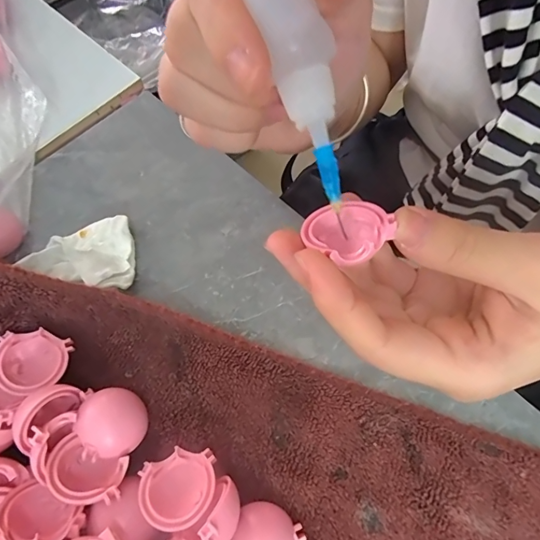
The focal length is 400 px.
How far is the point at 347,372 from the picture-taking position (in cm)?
18.9

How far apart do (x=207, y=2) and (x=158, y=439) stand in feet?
0.539

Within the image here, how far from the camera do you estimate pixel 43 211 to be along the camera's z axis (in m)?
0.226

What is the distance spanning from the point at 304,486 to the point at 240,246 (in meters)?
0.119

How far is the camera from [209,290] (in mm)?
207

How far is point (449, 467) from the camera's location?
0.547ft

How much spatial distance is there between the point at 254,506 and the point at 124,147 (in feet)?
0.683

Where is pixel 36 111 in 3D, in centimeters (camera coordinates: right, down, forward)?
(-13.7, -9.2, 23.7)

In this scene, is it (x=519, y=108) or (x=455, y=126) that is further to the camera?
(x=455, y=126)

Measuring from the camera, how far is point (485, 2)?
195 millimetres

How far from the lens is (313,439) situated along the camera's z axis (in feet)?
0.572

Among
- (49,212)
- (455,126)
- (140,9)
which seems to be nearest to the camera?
(49,212)

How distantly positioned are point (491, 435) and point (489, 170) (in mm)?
137

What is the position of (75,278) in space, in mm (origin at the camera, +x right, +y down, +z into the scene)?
(-98, 4, 201)

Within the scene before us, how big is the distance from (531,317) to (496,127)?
114 millimetres

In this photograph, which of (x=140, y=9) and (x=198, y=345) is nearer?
(x=198, y=345)

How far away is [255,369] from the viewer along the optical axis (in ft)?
0.600

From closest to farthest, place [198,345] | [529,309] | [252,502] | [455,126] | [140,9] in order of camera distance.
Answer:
1. [529,309]
2. [252,502]
3. [198,345]
4. [455,126]
5. [140,9]

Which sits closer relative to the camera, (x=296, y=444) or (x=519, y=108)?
(x=296, y=444)

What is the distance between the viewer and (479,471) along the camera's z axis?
0.169 metres

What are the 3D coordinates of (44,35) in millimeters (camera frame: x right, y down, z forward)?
(-156, -162, 282)

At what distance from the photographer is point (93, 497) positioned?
0.485 feet

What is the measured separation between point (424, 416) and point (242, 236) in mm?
125
